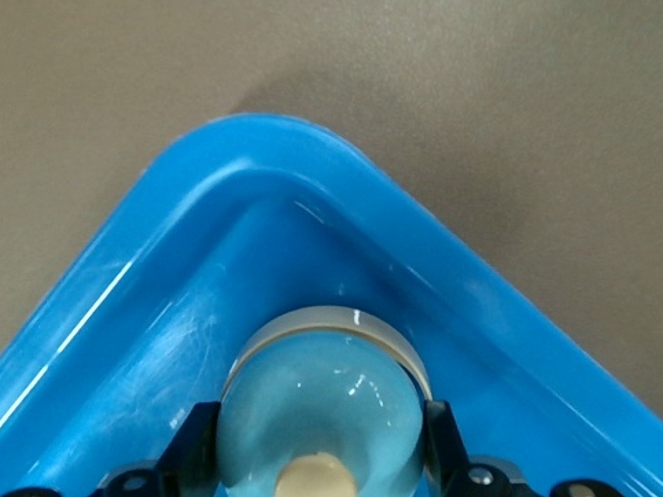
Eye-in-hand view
Q: Is the distance from the camera to point (43, 143) greater than the distance to the blue bell near (319, 442)? Reply YES or NO.
A: YES
Q: Find the depth of point (62, 279). (Unit: cm) Leave out the unit.
A: 13.3
Q: I'd like the distance from the camera to point (360, 430). (Unit: cm) Leave out the unit.
A: 13.1
Q: Camera-to-point (383, 404) range, in cm? Leave out the unit.
A: 13.3
Q: What's the range from the camera to point (552, 383), in cm? Leave out the unit.
A: 13.6
